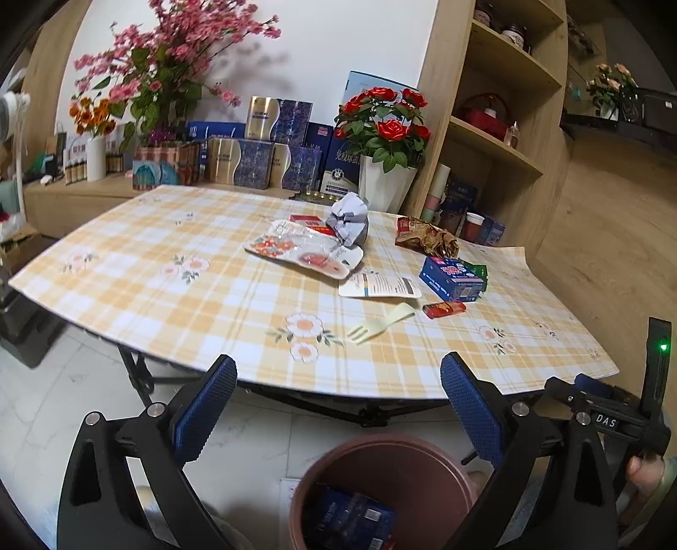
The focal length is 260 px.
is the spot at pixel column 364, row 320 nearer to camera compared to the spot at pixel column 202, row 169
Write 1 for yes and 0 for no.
1
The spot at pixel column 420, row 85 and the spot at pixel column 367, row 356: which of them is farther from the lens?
spot at pixel column 420, row 85
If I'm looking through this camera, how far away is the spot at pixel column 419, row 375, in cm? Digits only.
23.9
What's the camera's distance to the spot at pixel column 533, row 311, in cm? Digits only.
44.1
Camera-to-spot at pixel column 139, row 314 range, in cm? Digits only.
20.9
